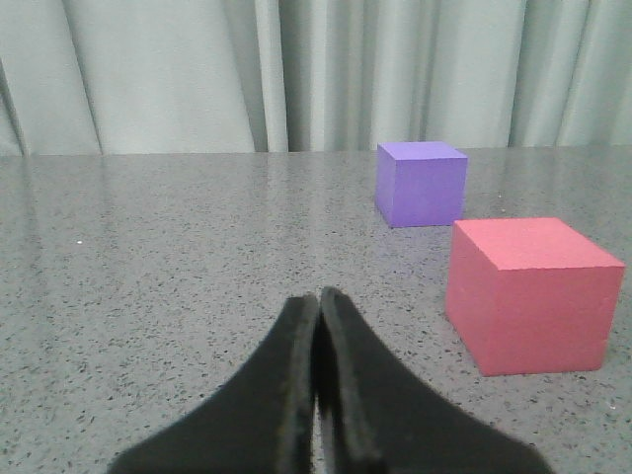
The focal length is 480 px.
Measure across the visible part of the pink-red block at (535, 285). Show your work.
True span: about 8.2 cm
Endpoints: (535, 218), (535, 372)
Span in pixels = 372 - 218 = 154 px
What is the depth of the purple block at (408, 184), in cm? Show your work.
True span: about 7.8 cm
Endpoints: (376, 184), (464, 184)
Span in pixels = 464 - 376 = 88 px
Depth = focal length * true span / span in pixels = 480 * 7.8 / 88 = 42.5 cm
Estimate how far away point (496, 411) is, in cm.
21.6
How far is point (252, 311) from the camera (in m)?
0.29
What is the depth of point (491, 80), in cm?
64.6
